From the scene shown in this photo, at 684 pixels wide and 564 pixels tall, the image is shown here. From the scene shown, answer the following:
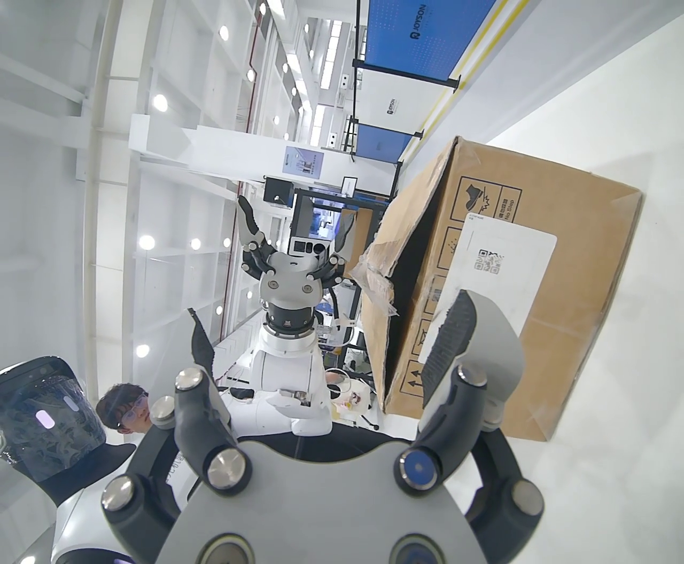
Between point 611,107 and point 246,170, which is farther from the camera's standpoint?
point 246,170

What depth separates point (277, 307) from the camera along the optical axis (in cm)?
29.9

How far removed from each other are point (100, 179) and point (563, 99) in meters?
4.504

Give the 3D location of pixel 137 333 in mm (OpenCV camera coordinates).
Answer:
(-2939, 828, 3659)

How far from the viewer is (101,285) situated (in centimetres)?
326.4

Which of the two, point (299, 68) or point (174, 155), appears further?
point (299, 68)

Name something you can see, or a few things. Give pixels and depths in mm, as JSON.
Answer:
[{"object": "white paper label", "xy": [506, 256], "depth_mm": 203}, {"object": "box", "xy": [577, 224], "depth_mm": 193}]

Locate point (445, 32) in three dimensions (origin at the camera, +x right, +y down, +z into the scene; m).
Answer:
(0.946, -2.178, 2.153)

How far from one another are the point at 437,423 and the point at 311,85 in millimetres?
6876

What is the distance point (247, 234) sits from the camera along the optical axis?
0.903ft

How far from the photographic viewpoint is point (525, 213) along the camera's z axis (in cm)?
19.6

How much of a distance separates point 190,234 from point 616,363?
5.177 metres

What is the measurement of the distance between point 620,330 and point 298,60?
273.31 inches

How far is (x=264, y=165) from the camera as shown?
162.87 inches

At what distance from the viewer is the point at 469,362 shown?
76 millimetres

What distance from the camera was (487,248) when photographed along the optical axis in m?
0.203

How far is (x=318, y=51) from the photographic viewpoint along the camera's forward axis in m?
5.343

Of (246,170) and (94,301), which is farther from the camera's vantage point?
(246,170)
